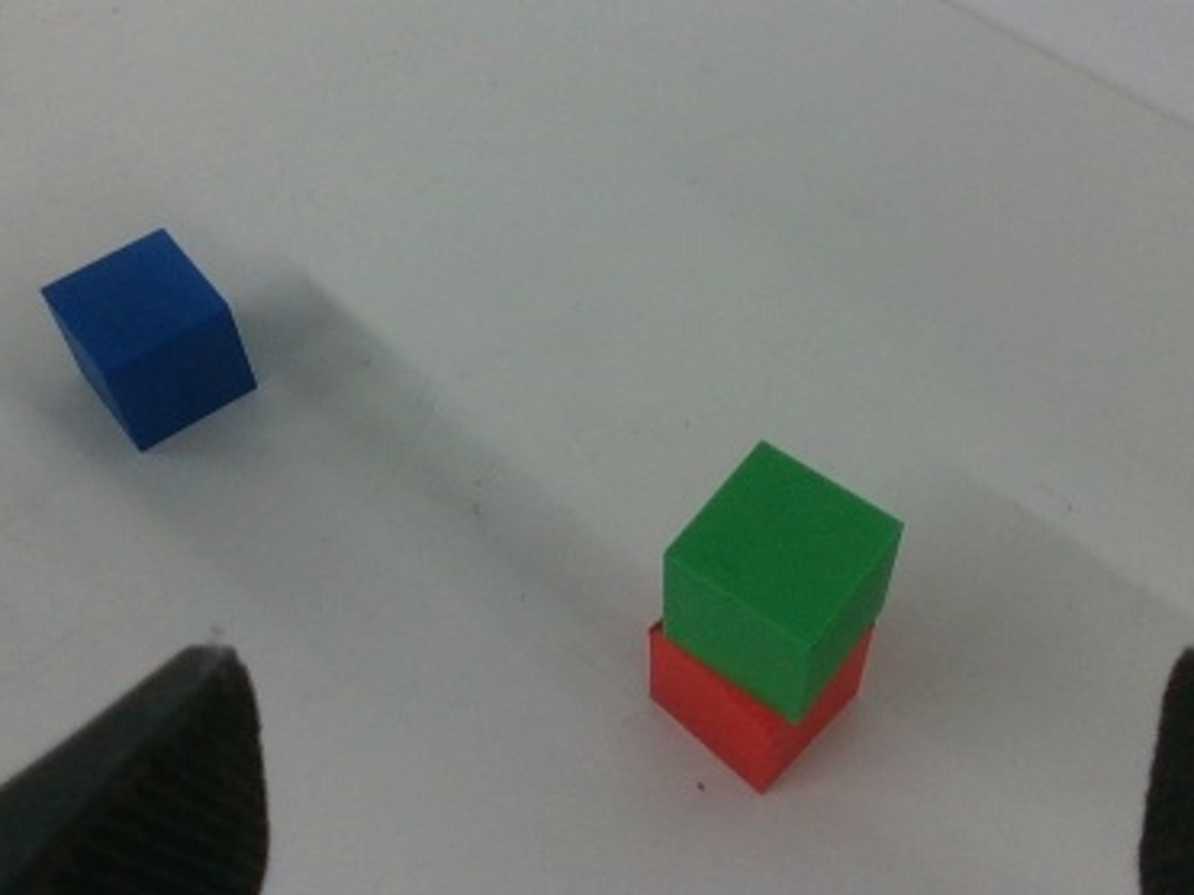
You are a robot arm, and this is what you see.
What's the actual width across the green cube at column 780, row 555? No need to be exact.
2 inches.
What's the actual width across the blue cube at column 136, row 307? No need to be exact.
2 inches.
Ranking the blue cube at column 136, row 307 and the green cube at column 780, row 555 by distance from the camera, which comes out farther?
The blue cube.
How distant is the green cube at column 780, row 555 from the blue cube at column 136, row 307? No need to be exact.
10 inches.
